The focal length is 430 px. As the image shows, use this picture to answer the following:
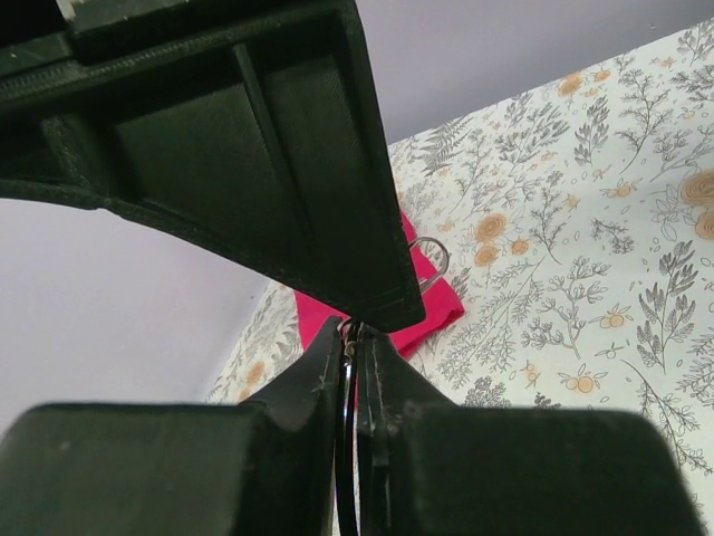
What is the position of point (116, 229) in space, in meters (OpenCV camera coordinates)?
(-0.386, -0.071, 0.684)

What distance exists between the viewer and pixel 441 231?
55.7cm

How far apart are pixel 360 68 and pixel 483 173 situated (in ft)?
1.68

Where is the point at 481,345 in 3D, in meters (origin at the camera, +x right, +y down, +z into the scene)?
(0.117, 0.069, 0.416)

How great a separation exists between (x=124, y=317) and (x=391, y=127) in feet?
1.89

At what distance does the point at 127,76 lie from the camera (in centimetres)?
7.8

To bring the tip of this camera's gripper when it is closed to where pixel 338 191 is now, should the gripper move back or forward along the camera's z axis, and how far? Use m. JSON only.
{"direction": "back", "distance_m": 0.049}

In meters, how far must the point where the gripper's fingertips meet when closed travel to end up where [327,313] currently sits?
0.45

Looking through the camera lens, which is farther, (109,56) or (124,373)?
(124,373)

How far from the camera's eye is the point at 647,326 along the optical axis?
1.063ft

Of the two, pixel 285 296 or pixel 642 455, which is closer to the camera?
pixel 642 455

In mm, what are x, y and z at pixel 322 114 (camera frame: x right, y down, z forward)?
(-8, -34, 94)

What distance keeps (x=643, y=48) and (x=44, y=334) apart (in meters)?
0.86

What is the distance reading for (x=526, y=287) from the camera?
0.42 m

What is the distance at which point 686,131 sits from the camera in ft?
1.30

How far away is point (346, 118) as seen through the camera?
9.5 cm

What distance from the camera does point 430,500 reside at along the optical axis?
0.03 meters

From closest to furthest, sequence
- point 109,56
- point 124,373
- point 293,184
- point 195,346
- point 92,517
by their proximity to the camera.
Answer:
point 92,517 → point 109,56 → point 293,184 → point 124,373 → point 195,346

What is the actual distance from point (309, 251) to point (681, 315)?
1.063 ft

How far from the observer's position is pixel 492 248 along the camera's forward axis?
1.572 feet

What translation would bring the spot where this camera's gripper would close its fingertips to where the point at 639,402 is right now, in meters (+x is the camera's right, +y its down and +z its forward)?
(0.199, 0.071, 0.150)

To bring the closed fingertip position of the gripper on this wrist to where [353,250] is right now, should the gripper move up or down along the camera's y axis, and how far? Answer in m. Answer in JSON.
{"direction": "up", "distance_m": 0.024}

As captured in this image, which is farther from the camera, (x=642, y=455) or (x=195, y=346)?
(x=195, y=346)

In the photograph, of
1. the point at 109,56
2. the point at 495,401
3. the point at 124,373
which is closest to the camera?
the point at 109,56

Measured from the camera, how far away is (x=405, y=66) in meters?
0.71

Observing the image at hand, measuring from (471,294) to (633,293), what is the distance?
15.4cm

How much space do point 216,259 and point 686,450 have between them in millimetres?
714
